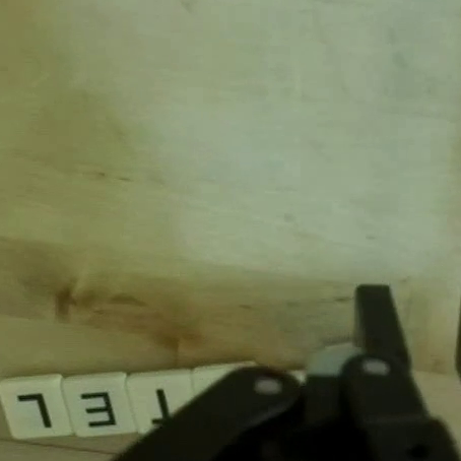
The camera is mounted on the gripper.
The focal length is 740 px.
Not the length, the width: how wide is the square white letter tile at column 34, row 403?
0.019 metres

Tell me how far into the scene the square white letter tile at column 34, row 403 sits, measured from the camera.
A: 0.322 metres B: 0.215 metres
B: 0.215 metres

